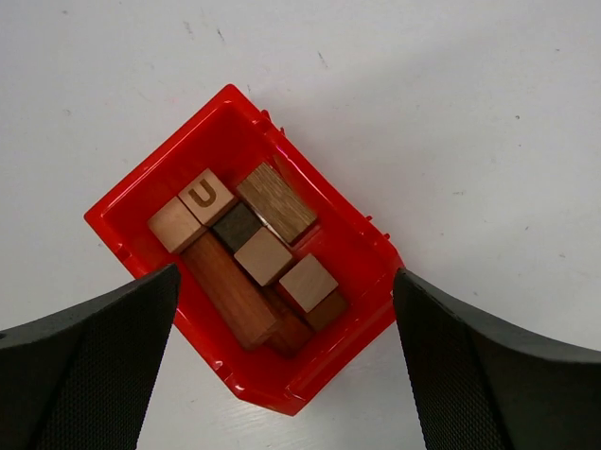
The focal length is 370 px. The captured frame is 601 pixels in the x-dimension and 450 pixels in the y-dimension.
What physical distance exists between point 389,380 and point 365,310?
0.076 meters

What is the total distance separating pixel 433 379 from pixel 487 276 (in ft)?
0.665

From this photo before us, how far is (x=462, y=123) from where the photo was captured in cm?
28.9

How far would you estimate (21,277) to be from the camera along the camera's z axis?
0.963 feet

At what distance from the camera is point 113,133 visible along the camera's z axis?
30.2 cm

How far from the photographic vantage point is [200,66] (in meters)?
0.305

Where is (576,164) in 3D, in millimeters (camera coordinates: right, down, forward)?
(212, -47, 282)

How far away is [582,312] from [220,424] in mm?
282

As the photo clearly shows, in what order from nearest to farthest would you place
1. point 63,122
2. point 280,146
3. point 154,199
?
point 280,146 → point 154,199 → point 63,122

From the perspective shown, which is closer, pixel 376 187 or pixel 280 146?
pixel 280 146

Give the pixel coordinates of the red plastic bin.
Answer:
(357, 240)

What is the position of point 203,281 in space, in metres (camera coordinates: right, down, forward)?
(-0.068, 0.039, 0.259)

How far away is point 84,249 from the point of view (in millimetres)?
294

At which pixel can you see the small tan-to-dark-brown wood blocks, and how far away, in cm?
(257, 255), 25.6 cm

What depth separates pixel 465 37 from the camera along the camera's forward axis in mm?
296

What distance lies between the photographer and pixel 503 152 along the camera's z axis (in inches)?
11.24

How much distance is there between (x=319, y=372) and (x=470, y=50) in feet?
0.889

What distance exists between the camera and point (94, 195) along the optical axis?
29.8 cm

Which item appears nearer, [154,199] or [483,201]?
[154,199]
